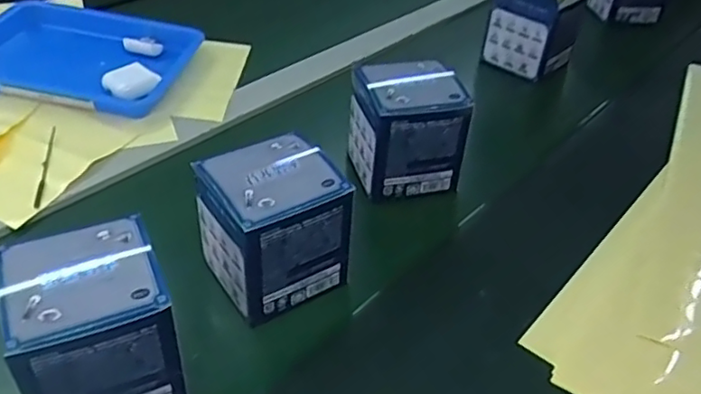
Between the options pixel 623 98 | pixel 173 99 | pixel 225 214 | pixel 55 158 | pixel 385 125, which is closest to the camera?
pixel 225 214

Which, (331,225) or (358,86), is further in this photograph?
(358,86)

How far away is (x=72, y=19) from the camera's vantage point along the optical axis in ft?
2.270

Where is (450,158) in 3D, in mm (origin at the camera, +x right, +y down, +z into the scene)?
(83, -32, 525)

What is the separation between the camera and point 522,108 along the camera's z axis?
0.746 m

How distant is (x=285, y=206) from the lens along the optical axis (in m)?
0.395

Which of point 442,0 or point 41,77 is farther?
point 442,0

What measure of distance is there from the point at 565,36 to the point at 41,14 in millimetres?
571

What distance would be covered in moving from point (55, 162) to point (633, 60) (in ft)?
2.130

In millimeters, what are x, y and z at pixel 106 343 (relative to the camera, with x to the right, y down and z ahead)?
(-125, 75, 322)

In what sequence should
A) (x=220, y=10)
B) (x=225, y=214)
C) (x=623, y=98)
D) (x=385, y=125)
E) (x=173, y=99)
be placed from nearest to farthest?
(x=225, y=214), (x=385, y=125), (x=173, y=99), (x=623, y=98), (x=220, y=10)

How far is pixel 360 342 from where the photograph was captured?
0.454 m

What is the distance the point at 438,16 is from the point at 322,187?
41.0cm

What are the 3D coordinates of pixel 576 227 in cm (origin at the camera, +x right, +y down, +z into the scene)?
(29.5, 3.9, 81.9)

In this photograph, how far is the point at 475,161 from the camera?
873 millimetres

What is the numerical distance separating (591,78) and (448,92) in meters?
0.337

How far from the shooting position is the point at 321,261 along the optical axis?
1.433 ft

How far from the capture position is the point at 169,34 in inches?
27.20

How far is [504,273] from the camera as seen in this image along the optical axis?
3.099 feet

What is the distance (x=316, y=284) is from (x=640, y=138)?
0.426 meters

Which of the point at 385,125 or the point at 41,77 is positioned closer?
the point at 385,125

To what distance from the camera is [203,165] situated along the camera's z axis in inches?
16.51

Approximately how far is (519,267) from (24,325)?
0.735 meters
